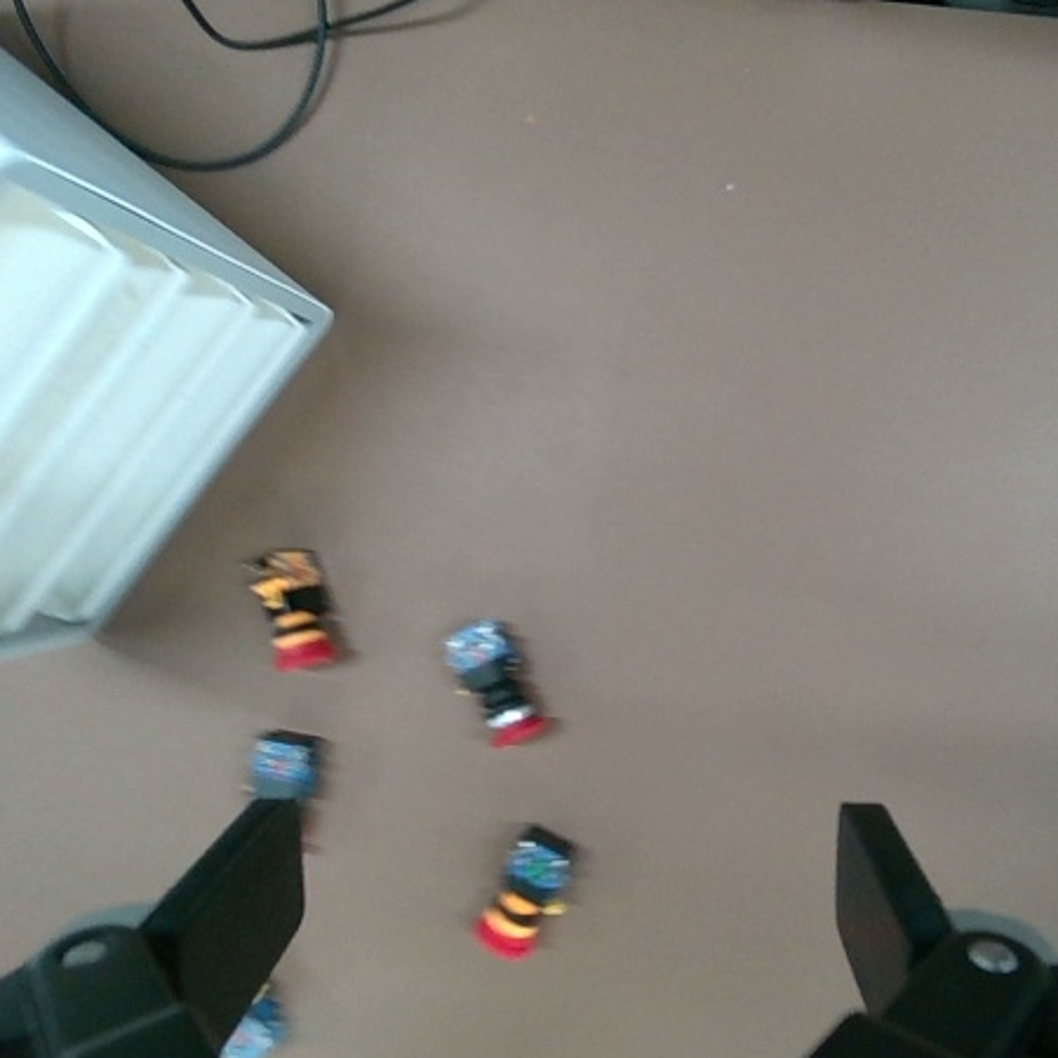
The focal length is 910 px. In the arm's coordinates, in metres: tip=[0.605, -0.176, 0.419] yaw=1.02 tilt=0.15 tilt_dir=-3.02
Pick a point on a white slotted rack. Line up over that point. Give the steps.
White slotted rack: at (31, 407)
Spot straight below the gripper: (674, 627)
Error right in the image: about -0.289 m
Error up in the image: about 0.123 m
Image right, in the arm's axes = (cos(yaw), sin(yaw)) = (cos(1.02), sin(1.02)) = (0.523, 0.852)
Image up, in the arm's axes = (-sin(yaw), cos(yaw)) = (-0.852, 0.523)
Move = error right * image right + error up * image up = -0.289 * (0.523, 0.852) + 0.123 * (-0.852, 0.523) = (-0.256, -0.182) m
Target = tip + move = (0.605, -0.176) + (-0.256, -0.182) = (0.349, -0.358) m
Length of the move = sqrt((-0.256)^2 + (-0.182)^2) = 0.314 m
Lined up before moving (within 0.02 m)? 0.314 >= 0.02, so no
